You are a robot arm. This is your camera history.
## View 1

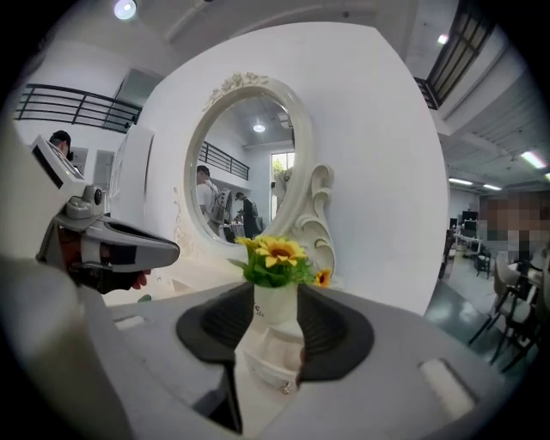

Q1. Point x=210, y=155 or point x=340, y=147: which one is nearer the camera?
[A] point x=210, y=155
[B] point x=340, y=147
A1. [B] point x=340, y=147

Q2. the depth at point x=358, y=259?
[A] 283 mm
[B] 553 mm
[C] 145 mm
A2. [A] 283 mm

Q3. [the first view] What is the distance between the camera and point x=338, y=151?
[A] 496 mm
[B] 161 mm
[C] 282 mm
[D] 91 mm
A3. [C] 282 mm

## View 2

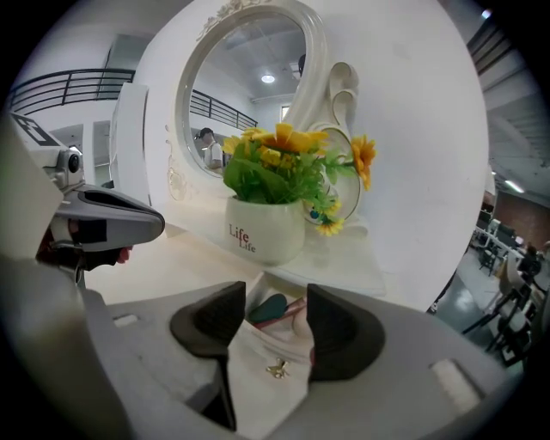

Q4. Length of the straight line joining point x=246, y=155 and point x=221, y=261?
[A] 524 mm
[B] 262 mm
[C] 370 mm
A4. [B] 262 mm

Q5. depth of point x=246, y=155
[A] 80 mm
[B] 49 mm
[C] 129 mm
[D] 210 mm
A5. [C] 129 mm

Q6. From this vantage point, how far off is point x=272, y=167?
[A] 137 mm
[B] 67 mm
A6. [A] 137 mm

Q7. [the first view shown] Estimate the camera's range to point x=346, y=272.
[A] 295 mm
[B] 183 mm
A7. [A] 295 mm

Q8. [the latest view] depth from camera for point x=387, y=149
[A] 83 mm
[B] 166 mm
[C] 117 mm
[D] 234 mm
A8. [B] 166 mm

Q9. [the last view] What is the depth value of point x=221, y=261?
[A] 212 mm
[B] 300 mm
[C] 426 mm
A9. [B] 300 mm

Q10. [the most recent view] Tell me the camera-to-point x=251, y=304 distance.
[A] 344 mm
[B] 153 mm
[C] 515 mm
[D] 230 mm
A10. [B] 153 mm

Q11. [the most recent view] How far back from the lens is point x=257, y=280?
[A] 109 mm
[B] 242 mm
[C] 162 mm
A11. [C] 162 mm

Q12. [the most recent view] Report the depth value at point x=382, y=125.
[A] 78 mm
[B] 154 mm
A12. [B] 154 mm

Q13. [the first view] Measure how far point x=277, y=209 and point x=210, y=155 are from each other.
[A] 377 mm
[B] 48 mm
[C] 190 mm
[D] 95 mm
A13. [A] 377 mm

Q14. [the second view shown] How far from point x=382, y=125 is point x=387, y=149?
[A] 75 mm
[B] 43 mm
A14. [B] 43 mm

